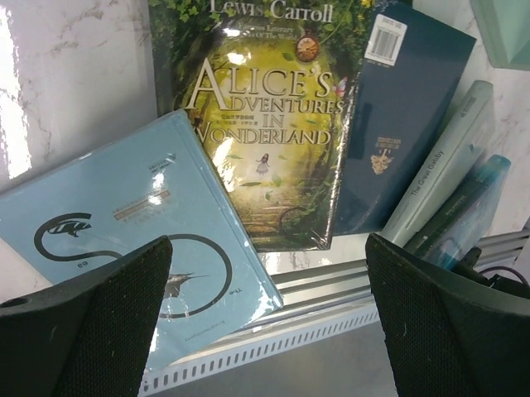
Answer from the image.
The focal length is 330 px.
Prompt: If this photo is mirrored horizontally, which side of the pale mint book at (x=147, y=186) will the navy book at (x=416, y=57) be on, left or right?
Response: Left.

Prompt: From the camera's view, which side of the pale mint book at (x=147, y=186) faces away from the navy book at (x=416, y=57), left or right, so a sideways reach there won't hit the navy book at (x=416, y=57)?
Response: Left.

